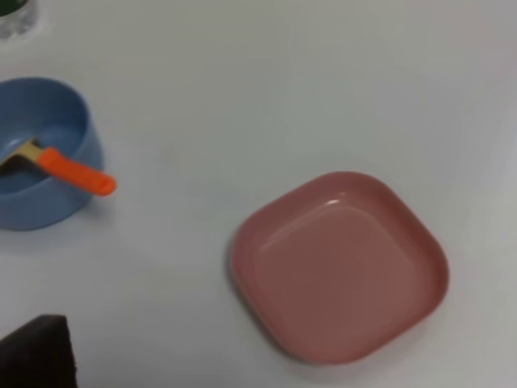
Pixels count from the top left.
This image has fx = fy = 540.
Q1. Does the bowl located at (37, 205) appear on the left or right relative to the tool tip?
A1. left

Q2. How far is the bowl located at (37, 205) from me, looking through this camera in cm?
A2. 39.5 centimetres

